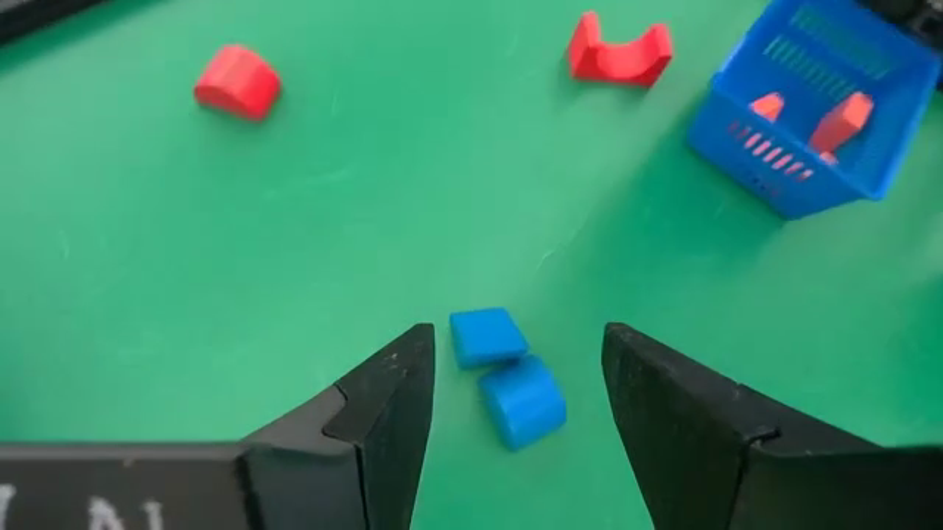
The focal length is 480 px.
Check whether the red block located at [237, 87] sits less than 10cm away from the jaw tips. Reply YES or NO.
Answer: NO
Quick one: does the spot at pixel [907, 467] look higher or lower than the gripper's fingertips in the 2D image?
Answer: lower
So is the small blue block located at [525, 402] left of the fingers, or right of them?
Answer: right
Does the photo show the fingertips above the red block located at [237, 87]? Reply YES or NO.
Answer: NO
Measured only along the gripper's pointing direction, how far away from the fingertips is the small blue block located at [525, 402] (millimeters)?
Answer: 85
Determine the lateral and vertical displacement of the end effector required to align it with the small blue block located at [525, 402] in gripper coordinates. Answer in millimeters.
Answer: right by 12, down by 75
